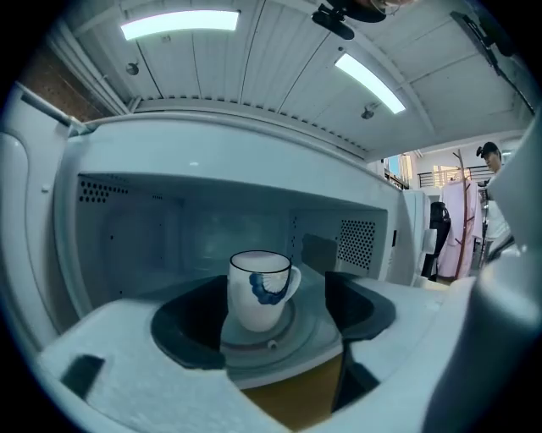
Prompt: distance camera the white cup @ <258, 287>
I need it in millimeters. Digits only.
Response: 122

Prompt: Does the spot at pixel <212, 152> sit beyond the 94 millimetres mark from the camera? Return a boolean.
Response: False

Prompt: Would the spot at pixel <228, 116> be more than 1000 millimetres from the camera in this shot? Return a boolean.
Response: True

